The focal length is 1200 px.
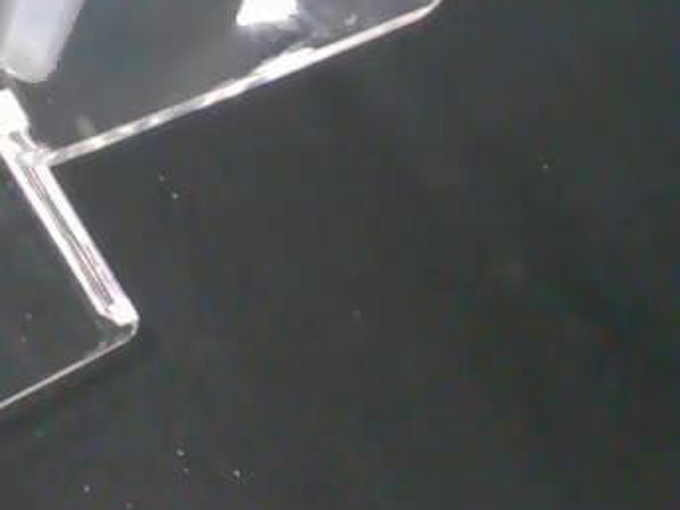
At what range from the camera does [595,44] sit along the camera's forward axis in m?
0.462

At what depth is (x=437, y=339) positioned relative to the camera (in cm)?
37.6

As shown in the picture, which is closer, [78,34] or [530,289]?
[78,34]

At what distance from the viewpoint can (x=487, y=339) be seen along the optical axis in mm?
385

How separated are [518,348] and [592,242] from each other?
0.184ft

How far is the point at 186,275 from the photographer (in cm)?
34.5

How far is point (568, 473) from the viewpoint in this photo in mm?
380

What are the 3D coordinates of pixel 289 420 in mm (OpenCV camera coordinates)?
(-14, 47, 342)

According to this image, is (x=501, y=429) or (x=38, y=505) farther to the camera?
(x=501, y=429)

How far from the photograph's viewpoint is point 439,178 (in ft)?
1.318

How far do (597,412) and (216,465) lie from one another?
0.135 m

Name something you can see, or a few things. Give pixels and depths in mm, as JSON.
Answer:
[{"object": "stand", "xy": [204, 72], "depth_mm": 153}]

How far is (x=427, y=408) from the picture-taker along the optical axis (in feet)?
1.199

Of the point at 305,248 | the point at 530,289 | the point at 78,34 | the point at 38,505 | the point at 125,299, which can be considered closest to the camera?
the point at 78,34

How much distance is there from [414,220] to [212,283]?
0.077 meters

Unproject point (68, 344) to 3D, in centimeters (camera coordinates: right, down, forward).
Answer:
(-7.2, 2.4, 31.7)

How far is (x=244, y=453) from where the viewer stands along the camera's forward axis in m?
0.332

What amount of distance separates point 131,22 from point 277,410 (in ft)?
0.672
